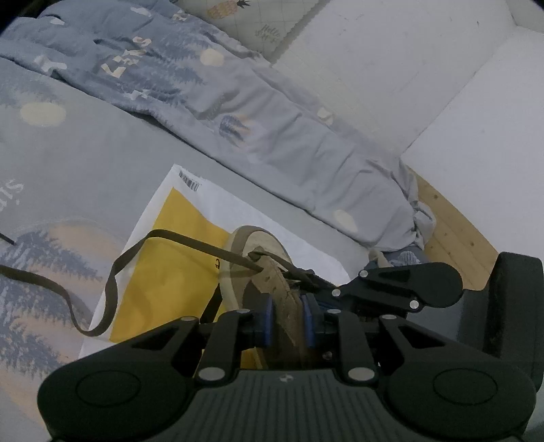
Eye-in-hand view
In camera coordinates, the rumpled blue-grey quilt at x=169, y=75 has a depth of 52 centimetres.
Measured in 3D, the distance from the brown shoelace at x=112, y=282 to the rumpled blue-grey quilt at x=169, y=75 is 63 centimetres.
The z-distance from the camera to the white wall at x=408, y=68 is 113 centimetres.
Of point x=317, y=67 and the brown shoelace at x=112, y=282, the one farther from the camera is point x=317, y=67.
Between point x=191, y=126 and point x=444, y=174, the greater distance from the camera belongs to point x=444, y=174.
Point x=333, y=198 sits 83 centimetres from the camera.
